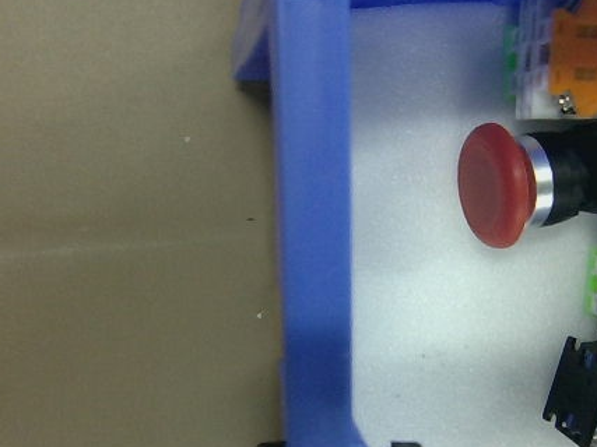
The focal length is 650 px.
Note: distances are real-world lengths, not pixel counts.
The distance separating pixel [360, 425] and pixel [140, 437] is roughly 3 inches.
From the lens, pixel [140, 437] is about 10 inches away.
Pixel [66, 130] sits 9 inches from the camera.
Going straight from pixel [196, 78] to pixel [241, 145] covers 1 inch.
